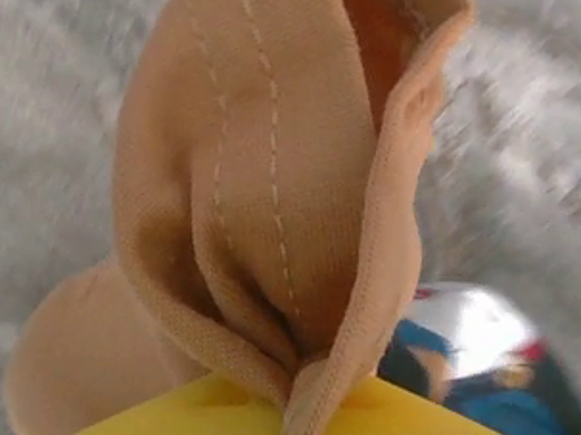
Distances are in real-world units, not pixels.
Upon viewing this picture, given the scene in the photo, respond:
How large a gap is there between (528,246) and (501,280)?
25mm

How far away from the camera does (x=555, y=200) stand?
0.410m

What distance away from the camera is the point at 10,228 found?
10.89 inches

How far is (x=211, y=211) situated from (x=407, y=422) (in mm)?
28

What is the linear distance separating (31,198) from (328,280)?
225 millimetres

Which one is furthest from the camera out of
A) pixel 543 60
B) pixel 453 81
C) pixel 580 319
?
pixel 580 319

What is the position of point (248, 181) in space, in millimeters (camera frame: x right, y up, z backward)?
(-4, 4, -77)

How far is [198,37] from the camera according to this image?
0.264 ft

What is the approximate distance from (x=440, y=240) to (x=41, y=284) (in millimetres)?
189

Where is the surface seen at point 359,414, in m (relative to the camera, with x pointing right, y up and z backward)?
(0.007, -0.019, -0.078)

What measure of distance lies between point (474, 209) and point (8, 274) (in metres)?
0.224

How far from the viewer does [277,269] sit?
0.256 ft

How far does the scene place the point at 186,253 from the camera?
3.26 inches

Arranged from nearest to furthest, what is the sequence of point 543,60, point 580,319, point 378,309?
point 378,309, point 543,60, point 580,319

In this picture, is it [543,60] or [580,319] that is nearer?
[543,60]

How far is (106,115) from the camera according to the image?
28.9 centimetres

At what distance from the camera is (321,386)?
71 mm

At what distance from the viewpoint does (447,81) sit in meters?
0.378

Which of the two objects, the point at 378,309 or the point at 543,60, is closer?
the point at 378,309

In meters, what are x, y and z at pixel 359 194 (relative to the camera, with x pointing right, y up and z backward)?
(0.007, 0.002, -0.075)

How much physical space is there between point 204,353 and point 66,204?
0.219 meters

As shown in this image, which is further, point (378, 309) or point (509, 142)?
point (509, 142)

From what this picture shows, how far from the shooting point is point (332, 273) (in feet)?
0.254
